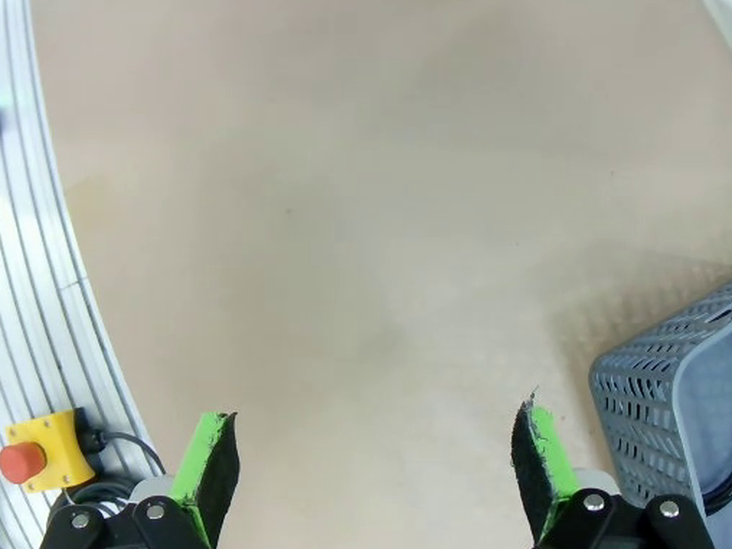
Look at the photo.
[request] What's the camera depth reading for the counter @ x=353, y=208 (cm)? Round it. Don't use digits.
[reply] Thirty-six centimetres
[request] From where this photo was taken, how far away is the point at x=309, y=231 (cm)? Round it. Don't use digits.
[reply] Thirty-six centimetres
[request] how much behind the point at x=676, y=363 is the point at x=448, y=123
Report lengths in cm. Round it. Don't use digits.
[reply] Thirteen centimetres
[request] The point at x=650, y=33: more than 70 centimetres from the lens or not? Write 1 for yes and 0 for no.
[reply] 0
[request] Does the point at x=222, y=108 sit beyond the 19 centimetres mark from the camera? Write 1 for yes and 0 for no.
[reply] 1
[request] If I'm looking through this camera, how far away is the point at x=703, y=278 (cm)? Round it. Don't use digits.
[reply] Thirty-six centimetres
